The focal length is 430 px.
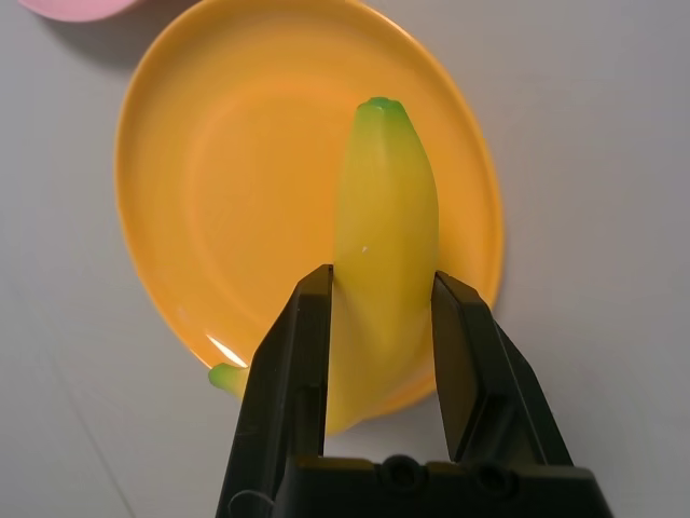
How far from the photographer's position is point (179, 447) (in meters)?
0.302

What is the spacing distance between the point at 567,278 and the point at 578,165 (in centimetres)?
4.3

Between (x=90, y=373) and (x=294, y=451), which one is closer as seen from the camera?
(x=294, y=451)

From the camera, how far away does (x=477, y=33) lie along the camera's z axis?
15.2 cm

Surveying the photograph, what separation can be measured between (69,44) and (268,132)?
5.59 inches

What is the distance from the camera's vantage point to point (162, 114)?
218 millimetres

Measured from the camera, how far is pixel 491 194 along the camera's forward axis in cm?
16.2

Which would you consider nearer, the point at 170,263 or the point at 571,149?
the point at 571,149

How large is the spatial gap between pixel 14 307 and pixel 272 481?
0.380 m

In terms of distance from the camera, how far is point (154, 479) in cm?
32.9

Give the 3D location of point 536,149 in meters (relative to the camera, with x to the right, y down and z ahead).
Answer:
(0.070, -0.041, 0.156)

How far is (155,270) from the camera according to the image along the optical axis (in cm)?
24.3

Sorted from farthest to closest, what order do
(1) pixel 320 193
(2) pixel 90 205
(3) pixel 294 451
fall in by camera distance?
1. (2) pixel 90 205
2. (1) pixel 320 193
3. (3) pixel 294 451

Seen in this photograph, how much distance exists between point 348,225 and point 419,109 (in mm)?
75

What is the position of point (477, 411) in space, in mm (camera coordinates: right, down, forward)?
(26, 30, 85)

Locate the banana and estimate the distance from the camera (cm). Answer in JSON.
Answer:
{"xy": [384, 249], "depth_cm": 11.6}

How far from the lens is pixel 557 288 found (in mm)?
167

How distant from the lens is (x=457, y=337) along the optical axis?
0.337ft
